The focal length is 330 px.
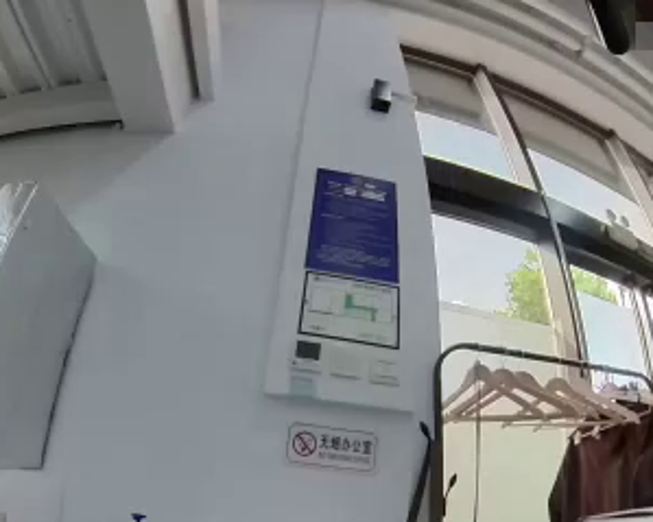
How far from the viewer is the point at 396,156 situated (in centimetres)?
146.3

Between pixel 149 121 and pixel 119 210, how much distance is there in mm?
479

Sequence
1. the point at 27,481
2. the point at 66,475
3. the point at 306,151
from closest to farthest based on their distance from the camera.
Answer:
the point at 27,481
the point at 66,475
the point at 306,151

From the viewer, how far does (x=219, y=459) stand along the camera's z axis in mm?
705

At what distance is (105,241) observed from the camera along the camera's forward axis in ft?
3.348

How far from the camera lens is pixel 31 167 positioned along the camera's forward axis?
1.197 meters

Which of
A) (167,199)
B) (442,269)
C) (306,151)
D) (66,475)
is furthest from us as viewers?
(442,269)

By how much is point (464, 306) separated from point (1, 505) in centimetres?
186.5

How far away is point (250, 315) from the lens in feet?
3.135

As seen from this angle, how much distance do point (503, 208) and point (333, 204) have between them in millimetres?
1234

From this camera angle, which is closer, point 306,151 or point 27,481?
point 27,481

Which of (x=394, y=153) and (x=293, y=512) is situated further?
(x=394, y=153)

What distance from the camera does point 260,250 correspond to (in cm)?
109.4

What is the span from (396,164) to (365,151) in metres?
0.136

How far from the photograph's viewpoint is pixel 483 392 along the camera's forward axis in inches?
35.96

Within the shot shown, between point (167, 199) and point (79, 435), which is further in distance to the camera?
point (167, 199)

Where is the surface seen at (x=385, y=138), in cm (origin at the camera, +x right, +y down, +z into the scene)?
(26.3, -55.1, 152.3)

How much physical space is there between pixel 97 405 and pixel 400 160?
4.733 ft

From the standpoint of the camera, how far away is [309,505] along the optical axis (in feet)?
2.232

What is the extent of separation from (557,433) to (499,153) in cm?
215.7

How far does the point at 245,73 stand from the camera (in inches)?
68.63

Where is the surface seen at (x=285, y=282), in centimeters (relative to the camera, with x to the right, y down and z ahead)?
(-12.5, 6.3, 100.0)

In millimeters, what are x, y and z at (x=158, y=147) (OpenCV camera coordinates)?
(-683, -512, 1323)
